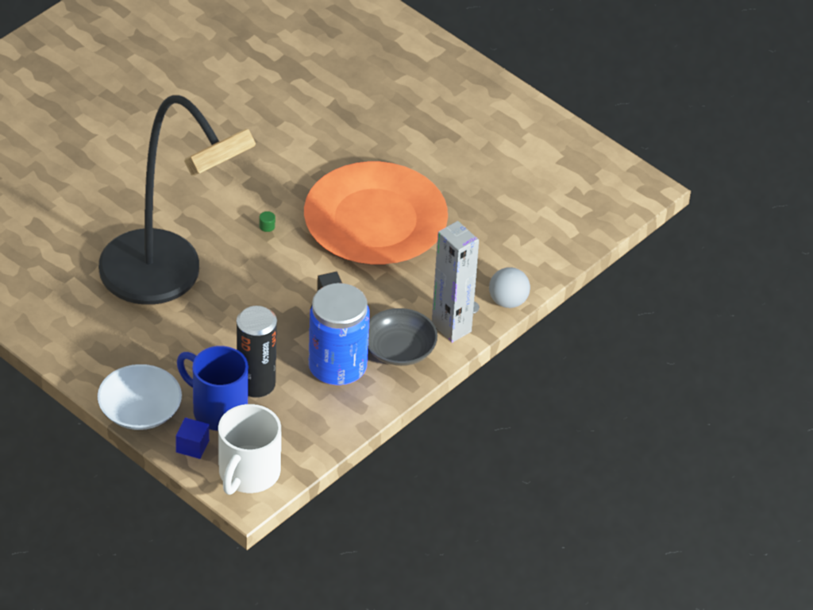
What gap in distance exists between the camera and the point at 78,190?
179.64 inches

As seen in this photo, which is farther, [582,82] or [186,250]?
[582,82]

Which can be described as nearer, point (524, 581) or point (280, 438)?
point (280, 438)

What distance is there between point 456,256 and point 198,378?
0.383m

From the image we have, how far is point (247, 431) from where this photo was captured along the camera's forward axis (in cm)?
422.3

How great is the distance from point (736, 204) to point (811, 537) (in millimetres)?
750

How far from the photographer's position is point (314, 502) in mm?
5111

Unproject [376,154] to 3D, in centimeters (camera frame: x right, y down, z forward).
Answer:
(-4.3, -21.9, 463.7)

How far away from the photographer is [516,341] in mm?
5366

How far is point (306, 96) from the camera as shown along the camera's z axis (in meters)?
4.715

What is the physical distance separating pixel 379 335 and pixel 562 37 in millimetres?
1629

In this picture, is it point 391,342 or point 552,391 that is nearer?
point 391,342

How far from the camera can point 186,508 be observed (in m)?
5.092

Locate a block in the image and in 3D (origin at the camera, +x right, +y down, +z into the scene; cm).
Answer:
(192, 438), at (-28.3, 17.6, 421.0)

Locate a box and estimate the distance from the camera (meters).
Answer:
(455, 281), 4.302 meters

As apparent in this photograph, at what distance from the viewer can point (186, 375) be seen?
4288 mm

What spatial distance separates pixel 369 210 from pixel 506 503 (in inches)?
30.00

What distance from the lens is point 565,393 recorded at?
5.292m

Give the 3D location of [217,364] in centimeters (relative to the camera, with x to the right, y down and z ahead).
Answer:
(-25.3, 8.0, 427.2)
